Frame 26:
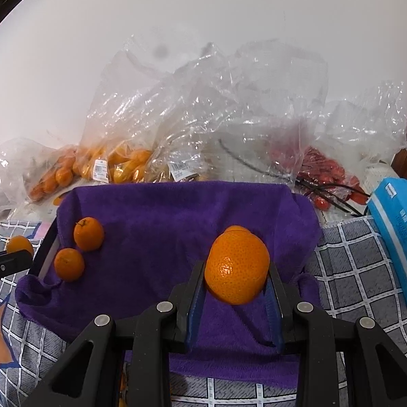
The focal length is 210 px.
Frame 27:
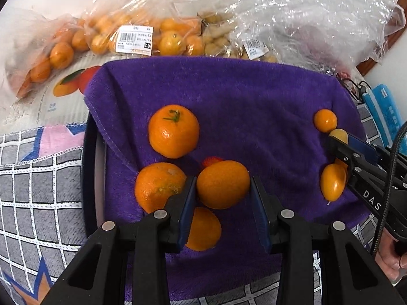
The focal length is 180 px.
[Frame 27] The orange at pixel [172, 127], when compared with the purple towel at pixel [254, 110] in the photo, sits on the left.
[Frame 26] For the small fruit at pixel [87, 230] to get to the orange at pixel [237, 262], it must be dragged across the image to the right.
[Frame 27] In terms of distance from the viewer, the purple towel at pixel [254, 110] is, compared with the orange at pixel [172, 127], farther.
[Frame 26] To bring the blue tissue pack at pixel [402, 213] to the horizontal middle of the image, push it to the left.
